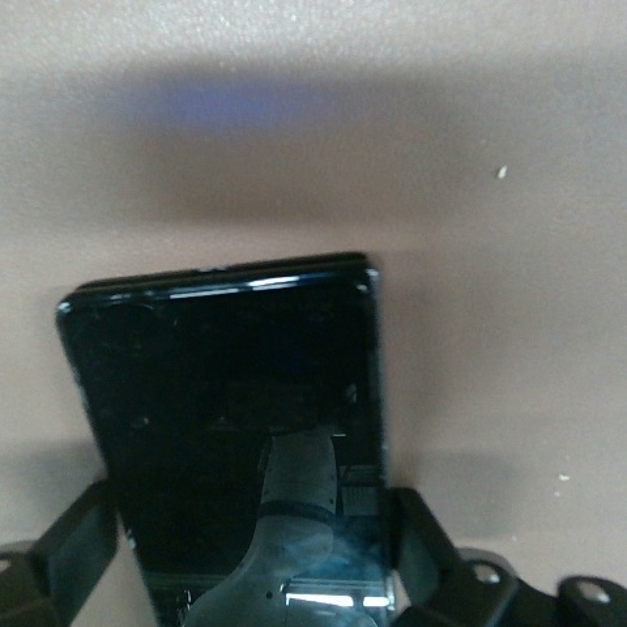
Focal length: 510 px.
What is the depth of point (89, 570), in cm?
13.1
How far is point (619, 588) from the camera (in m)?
0.099
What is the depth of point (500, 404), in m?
0.127
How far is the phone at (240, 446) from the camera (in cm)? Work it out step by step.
Real span ≈ 7.0 cm
Opposite edges: (102, 453), (384, 439)
Span in pixels = √((384 - 102)² + (453 - 439)²) = 282 px
Distance = focal length × real span / span in pixels = 510 × 7.0 / 282 = 12.7 cm
